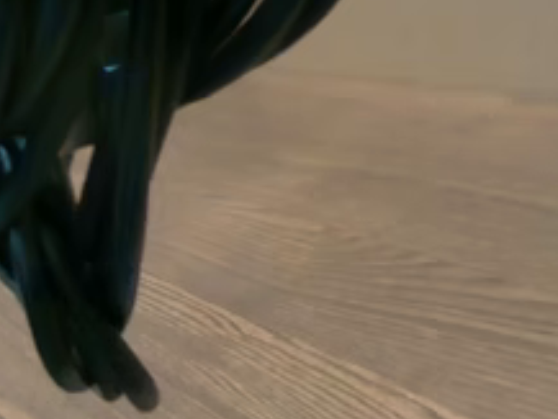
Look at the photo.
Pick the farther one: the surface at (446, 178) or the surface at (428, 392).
the surface at (446, 178)
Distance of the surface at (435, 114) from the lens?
33 inches
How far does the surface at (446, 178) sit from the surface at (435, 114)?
5 inches
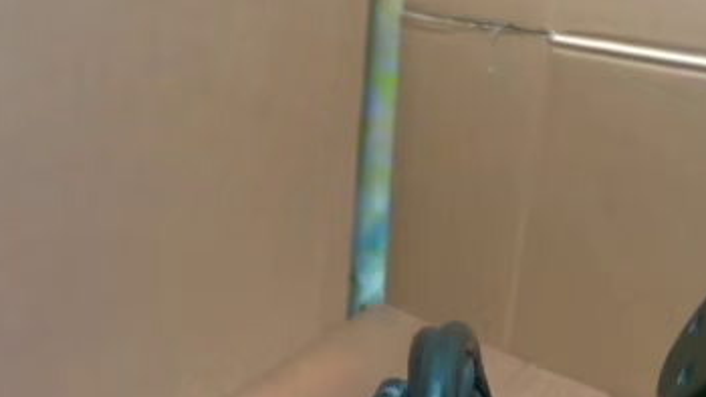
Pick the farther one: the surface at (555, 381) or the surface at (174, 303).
the surface at (555, 381)
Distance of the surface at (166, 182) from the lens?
26 inches
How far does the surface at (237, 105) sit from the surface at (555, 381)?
21 inches
